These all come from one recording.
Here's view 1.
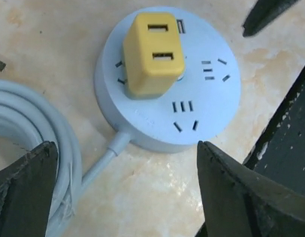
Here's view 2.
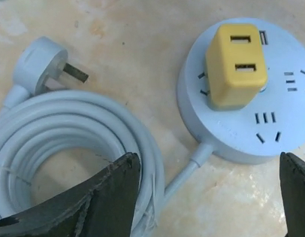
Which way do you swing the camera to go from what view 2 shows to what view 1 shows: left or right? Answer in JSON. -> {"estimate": "right"}
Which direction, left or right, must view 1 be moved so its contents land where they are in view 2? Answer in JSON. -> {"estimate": "right"}
